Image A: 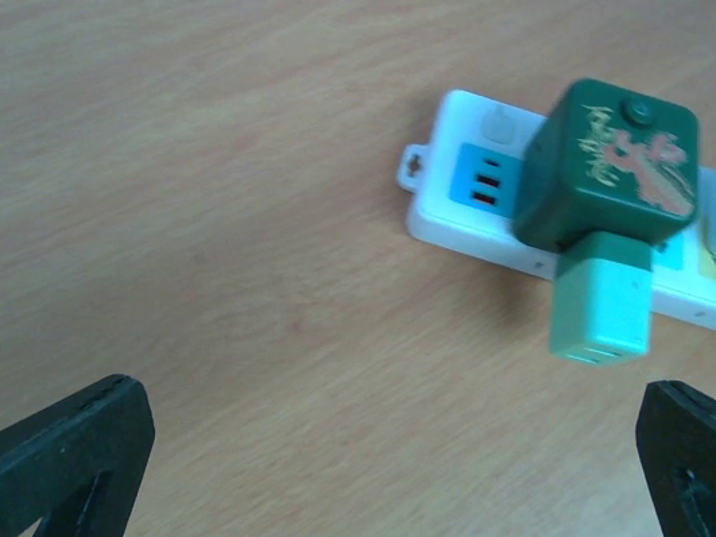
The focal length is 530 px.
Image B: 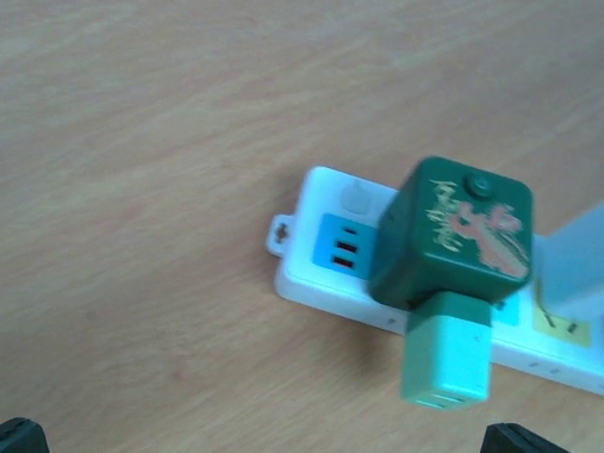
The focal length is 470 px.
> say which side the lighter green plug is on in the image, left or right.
Right.
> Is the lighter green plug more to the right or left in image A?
Right.
